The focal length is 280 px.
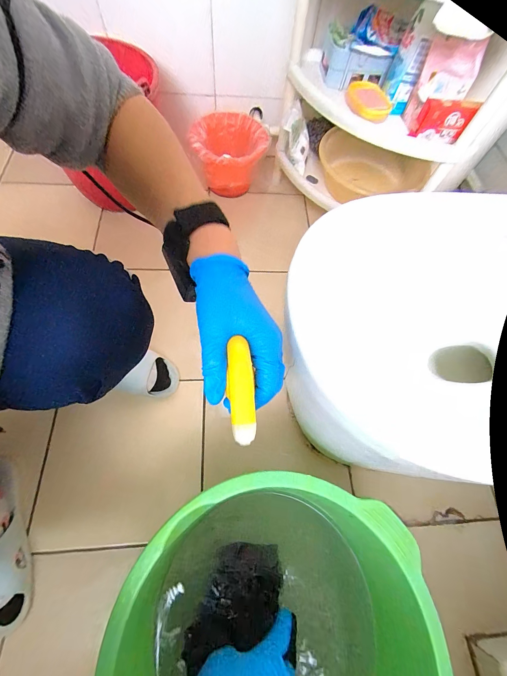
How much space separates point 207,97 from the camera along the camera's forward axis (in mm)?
802

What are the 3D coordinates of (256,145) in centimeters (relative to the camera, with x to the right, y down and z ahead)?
(0.8, -53.1, 76.8)

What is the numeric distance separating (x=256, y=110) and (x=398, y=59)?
0.405m

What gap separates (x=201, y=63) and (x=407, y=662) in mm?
1249

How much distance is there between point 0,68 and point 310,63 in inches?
32.33

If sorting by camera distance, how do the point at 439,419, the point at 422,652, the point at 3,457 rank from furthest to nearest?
the point at 3,457, the point at 439,419, the point at 422,652

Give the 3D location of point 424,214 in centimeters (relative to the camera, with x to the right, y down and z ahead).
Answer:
(22.8, -16.4, 37.3)

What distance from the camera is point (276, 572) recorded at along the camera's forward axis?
0.428 meters

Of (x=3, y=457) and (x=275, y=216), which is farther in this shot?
(x=275, y=216)

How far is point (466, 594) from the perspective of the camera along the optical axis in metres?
0.508

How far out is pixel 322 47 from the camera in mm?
680

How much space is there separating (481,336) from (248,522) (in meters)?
0.511

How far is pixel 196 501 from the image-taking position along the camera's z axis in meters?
0.342

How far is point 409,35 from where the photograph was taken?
0.497m

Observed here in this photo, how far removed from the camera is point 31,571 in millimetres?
463

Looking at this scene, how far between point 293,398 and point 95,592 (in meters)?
0.472

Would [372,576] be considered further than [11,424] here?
No

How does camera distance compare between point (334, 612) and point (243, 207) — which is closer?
point (334, 612)

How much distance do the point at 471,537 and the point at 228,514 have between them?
481mm

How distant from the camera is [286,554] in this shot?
17.28 inches

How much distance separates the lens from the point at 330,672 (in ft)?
1.203

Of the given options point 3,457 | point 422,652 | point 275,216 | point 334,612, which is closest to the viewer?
point 422,652

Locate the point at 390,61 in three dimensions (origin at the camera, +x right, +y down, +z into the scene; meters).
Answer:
(0.282, -0.571, 0.576)
